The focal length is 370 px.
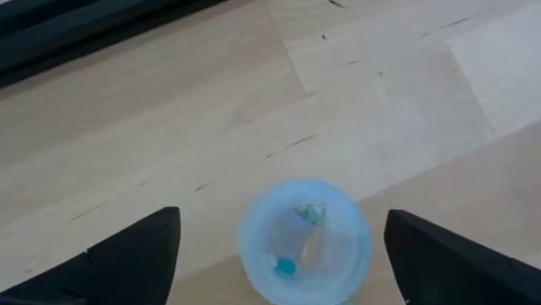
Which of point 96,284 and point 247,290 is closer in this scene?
point 96,284

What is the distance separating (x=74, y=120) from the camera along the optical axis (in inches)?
5.76

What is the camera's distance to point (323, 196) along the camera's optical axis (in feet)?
0.291

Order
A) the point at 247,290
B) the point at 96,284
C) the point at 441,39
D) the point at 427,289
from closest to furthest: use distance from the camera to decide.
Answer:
the point at 96,284, the point at 427,289, the point at 247,290, the point at 441,39

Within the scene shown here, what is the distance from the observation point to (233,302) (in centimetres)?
14.0

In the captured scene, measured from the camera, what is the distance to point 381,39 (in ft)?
0.533

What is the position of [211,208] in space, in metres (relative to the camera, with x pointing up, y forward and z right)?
(-0.022, 0.145, -0.023)

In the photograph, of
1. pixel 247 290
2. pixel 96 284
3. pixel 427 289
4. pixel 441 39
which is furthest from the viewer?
pixel 441 39

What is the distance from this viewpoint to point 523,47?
0.549 ft

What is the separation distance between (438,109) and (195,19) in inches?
4.28

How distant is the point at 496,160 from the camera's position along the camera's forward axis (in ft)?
0.518

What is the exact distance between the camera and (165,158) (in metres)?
0.147

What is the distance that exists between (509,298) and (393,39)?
12.4cm

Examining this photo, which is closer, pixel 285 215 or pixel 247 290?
pixel 285 215

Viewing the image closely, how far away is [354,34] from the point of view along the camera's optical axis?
16.2 cm

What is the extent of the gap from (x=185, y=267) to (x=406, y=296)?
0.082 m

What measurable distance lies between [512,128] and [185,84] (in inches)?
5.42

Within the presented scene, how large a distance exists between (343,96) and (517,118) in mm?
74

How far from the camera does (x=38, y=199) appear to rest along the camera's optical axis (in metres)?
0.140

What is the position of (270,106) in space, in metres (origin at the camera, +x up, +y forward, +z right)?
(0.018, 0.154, 0.000)

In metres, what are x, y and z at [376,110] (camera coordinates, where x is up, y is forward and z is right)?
(0.017, 0.157, 0.043)

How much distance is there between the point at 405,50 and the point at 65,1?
137mm

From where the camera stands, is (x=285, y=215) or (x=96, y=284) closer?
(x=96, y=284)
